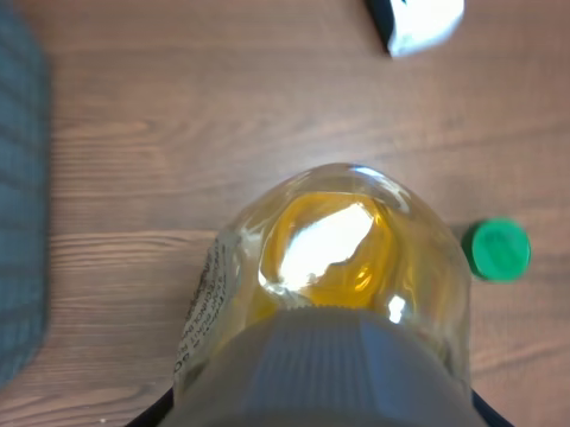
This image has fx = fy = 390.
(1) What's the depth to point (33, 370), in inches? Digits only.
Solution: 16.2
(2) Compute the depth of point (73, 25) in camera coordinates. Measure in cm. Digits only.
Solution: 44.8
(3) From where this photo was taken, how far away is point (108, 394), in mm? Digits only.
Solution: 413
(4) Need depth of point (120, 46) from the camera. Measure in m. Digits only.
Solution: 0.450
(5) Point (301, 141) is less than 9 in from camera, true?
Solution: No
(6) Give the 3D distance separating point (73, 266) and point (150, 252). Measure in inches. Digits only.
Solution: 3.1
